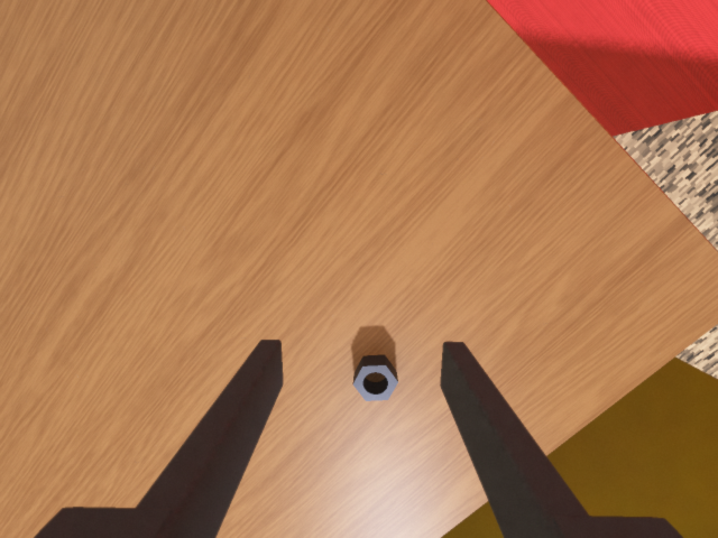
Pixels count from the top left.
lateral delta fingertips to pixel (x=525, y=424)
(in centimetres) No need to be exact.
15 centimetres right
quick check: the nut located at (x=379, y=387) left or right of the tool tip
right
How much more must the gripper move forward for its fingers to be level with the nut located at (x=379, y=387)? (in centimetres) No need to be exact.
12 centimetres
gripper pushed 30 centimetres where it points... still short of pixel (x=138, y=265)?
no
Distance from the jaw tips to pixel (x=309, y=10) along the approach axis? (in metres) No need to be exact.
0.13 metres
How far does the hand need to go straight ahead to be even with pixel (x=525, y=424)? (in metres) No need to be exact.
0.13 metres
